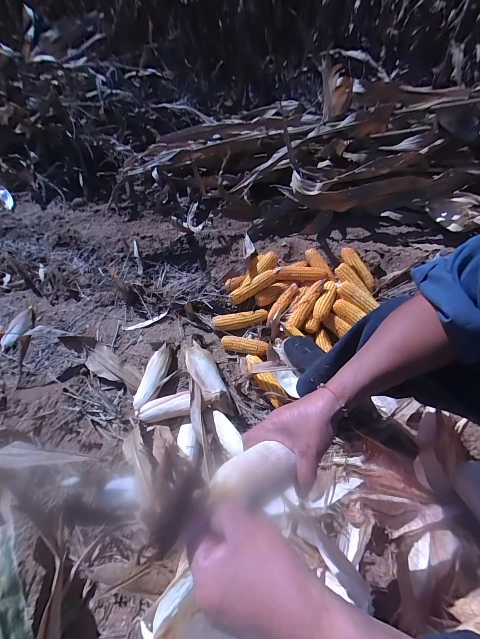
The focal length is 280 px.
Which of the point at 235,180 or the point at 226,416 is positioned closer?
the point at 226,416

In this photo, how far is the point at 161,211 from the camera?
1312mm

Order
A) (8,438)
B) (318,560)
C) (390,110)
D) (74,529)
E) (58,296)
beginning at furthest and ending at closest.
(58,296), (390,110), (8,438), (74,529), (318,560)

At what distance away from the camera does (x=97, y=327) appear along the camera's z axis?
3.250ft

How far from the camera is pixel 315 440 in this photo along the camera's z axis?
12.12 inches

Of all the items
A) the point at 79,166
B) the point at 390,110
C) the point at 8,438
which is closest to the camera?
the point at 8,438

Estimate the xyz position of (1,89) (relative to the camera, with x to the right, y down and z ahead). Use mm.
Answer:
(-1308, -1260, 1508)

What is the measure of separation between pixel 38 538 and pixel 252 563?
2.178 feet

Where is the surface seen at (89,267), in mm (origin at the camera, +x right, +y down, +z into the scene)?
(-637, -219, 1169)

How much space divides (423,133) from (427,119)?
1.99 inches

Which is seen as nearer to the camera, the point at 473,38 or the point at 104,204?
the point at 104,204

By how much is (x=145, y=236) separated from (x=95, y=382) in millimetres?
626

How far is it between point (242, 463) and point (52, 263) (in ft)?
4.15

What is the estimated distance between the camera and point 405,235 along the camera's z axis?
102.7 centimetres

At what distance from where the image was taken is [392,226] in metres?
1.06

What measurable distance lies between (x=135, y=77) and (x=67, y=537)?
213.6cm

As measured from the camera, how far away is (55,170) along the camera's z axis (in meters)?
1.50

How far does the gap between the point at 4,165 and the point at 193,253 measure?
1413 mm

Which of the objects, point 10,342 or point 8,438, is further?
point 10,342

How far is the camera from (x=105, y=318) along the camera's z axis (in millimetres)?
1018

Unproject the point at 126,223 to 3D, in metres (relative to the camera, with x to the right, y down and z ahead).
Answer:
(-0.539, -0.456, 1.305)

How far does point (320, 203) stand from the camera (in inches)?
37.43

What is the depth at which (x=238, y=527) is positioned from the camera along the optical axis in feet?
0.70
